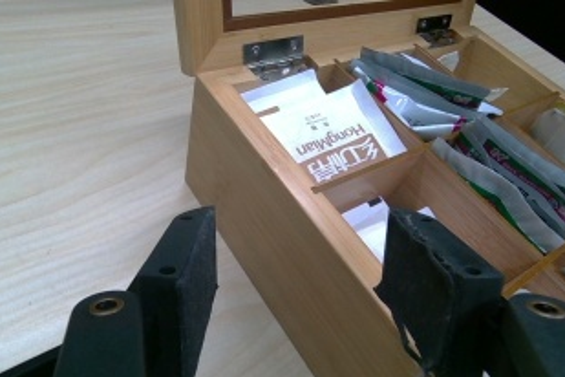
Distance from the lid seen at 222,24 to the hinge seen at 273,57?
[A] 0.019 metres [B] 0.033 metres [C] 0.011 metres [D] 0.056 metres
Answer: B
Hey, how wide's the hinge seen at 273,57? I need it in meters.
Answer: 0.019 metres
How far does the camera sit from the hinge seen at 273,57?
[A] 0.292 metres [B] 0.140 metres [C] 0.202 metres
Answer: C
